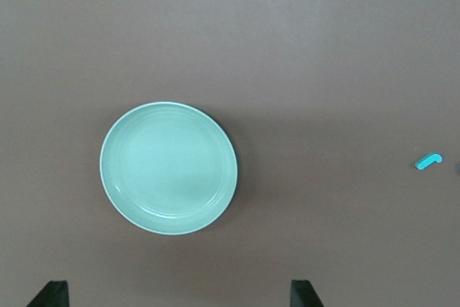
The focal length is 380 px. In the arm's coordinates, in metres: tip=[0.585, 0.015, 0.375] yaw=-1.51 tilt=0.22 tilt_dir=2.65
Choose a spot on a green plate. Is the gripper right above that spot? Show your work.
Green plate: pixel (168, 167)
Spot straight below the gripper: (228, 116)
Offset right in the picture ~ -0.087 m
Offset up in the picture ~ -0.074 m
Picture right, in the arm's axes = (cos(yaw), sin(yaw)) = (cos(-1.51), sin(-1.51)) = (0.061, -0.998)
Picture up, in the arm's axes = (-sin(yaw), cos(yaw)) = (0.998, 0.061)
Move = offset right * picture right + offset up * picture up = -0.087 * (0.061, -0.998) + (-0.074) * (0.998, 0.061) = (-0.079, 0.082) m
Goal = tip + move = (0.585, 0.015) + (-0.079, 0.082) = (0.506, 0.097) m
Distance to move = sqrt((-0.079)**2 + 0.082**2) = 0.114 m
Lined up (within 0.02 m)? 0.114 >= 0.02, so no
